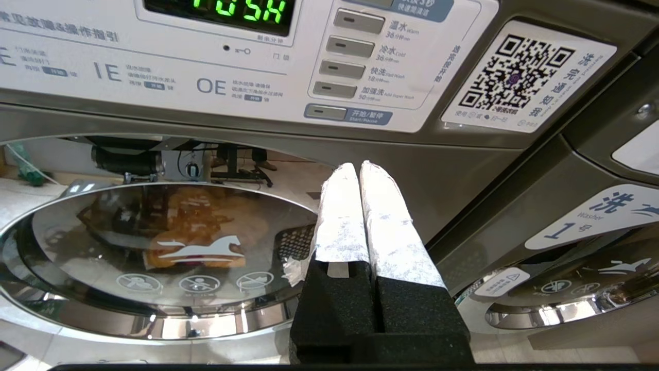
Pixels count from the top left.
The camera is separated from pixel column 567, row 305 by 0.744 m.
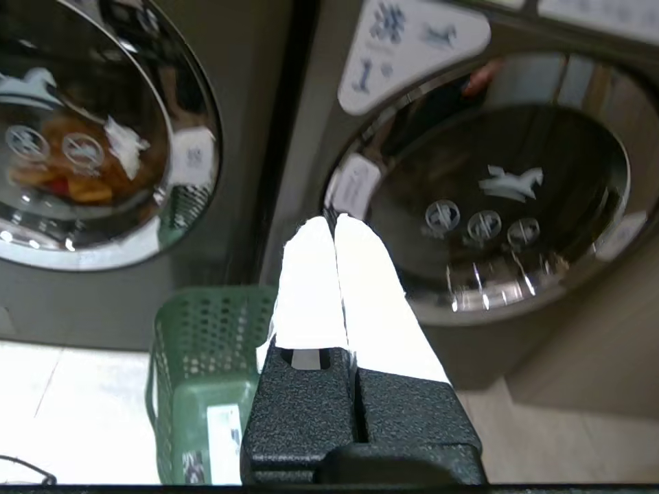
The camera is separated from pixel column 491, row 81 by 0.584 m.
